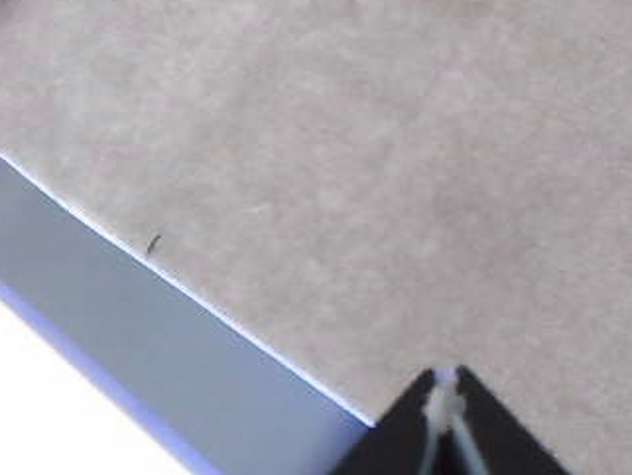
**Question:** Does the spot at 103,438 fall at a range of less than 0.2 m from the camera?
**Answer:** No

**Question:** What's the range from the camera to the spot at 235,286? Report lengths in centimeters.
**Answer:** 35.4 cm

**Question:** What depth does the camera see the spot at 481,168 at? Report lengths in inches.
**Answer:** 12.5 in

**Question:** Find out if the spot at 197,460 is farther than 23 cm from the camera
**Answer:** Yes

